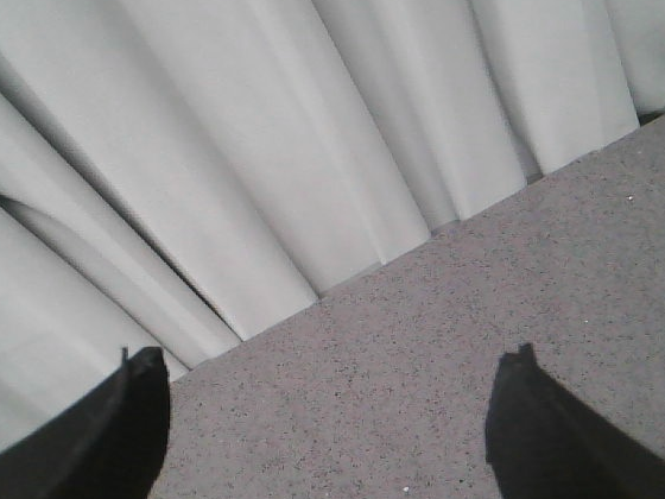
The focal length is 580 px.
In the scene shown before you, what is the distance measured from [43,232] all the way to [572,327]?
1.682 feet

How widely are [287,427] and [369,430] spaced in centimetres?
9.0

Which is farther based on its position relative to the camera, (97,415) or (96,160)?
(96,160)

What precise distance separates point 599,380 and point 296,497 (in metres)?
0.29

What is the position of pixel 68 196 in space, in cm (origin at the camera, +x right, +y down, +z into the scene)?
(-23.8, -4.8, 53.0)

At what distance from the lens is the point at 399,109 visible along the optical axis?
61.4cm

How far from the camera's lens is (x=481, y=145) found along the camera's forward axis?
653 millimetres

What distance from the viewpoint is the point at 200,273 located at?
0.63 metres

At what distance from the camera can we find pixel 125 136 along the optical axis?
0.52 m

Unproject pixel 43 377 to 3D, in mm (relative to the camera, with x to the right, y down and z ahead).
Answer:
(-315, 138, 649)

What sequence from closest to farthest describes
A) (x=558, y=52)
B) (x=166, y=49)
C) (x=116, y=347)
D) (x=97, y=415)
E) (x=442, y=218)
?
(x=97, y=415)
(x=166, y=49)
(x=558, y=52)
(x=116, y=347)
(x=442, y=218)

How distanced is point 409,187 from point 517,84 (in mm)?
160

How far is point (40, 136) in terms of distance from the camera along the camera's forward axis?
19.98 inches

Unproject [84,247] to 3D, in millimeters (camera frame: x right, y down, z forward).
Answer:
(-243, -2, 578)

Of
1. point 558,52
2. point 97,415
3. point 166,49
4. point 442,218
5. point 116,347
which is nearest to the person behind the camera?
point 97,415

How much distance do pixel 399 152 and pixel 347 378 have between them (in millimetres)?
252

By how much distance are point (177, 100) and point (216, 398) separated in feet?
1.10

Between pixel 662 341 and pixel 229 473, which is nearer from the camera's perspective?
pixel 662 341

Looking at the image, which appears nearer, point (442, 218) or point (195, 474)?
point (195, 474)

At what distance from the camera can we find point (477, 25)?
0.59m

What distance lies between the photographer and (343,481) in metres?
0.55

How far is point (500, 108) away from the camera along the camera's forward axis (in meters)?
0.65

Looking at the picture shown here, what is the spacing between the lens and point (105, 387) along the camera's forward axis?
95mm
